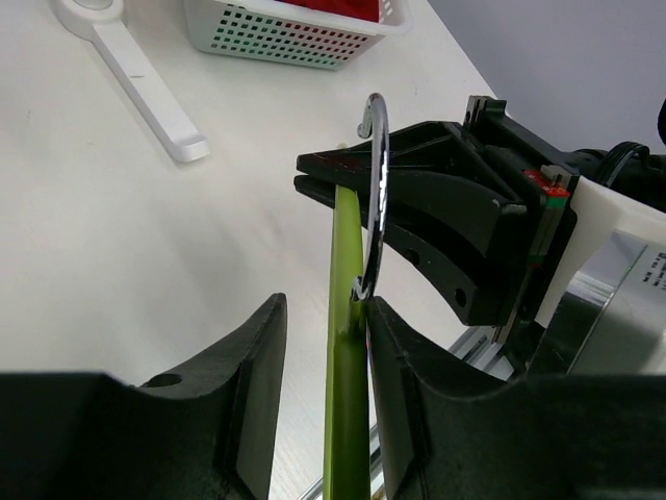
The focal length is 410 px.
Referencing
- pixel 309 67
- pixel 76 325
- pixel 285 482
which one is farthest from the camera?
pixel 309 67

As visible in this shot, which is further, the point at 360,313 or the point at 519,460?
the point at 360,313

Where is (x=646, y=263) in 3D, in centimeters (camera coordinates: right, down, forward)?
(7.7, 0.2, 9.9)

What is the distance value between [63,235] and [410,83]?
0.481m

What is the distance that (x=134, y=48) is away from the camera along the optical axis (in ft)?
1.265

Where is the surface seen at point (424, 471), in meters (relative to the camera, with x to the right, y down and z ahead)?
(0.015, 0.036, 0.066)

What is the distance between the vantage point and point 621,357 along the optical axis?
0.092 metres

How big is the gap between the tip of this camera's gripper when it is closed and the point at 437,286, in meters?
0.054

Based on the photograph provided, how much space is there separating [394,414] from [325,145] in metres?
0.417

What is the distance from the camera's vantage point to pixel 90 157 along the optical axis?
35.0 cm

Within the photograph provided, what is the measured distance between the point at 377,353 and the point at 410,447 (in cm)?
5.0

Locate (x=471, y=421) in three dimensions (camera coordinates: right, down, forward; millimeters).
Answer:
(16, 19, 46)

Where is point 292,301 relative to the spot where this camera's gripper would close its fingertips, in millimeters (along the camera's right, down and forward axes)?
(-38, 26, 236)

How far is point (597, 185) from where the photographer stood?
5.06 inches

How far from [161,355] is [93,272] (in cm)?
8.6

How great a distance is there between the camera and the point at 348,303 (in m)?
0.137

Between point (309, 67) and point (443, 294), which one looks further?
point (309, 67)

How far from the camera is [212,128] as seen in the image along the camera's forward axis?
16.29 inches

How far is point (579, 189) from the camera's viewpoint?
133 millimetres

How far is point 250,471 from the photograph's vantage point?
83 millimetres

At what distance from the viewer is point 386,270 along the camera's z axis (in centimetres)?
44.7

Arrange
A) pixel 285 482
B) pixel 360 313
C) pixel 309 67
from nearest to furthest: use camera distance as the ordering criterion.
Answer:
pixel 360 313 → pixel 285 482 → pixel 309 67

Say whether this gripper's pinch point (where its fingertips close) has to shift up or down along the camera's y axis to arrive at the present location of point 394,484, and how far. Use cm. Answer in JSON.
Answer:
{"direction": "down", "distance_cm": 3.2}

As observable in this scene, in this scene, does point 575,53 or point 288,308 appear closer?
point 288,308

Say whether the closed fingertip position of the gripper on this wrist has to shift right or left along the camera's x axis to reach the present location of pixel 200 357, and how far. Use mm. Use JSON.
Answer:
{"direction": "left", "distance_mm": 27}

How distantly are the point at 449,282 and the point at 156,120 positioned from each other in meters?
0.321

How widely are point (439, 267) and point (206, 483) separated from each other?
0.130m
